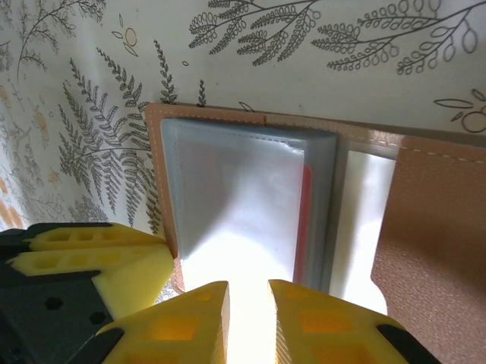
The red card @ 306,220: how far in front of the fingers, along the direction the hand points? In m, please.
~0.006 metres.
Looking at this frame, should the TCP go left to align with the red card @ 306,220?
No.
